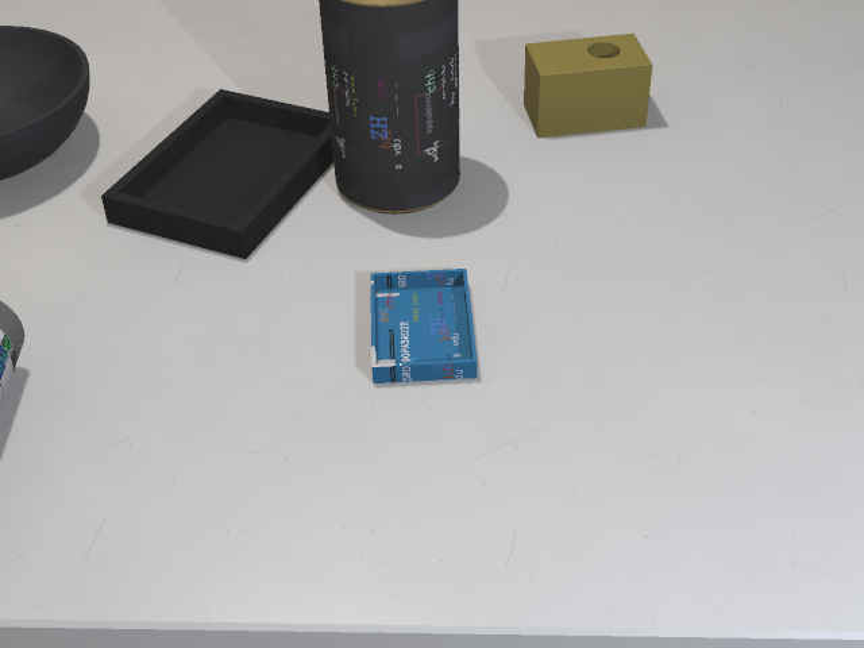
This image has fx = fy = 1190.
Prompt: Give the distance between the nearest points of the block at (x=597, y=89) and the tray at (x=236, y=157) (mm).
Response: 103

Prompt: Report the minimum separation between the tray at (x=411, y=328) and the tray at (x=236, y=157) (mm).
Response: 68

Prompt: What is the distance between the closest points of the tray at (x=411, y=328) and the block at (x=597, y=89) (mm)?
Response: 135

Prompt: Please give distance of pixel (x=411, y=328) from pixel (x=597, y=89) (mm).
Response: 197

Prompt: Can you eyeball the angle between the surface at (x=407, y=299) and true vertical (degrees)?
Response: 90

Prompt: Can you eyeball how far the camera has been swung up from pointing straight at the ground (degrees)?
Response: 49

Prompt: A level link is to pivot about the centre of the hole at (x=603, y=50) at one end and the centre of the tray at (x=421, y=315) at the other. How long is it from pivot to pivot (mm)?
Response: 214

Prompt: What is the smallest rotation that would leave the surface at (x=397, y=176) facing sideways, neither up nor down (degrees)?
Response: 0

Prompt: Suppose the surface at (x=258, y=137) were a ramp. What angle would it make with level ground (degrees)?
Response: 0

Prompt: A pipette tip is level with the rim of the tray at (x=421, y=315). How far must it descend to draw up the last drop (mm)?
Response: 8

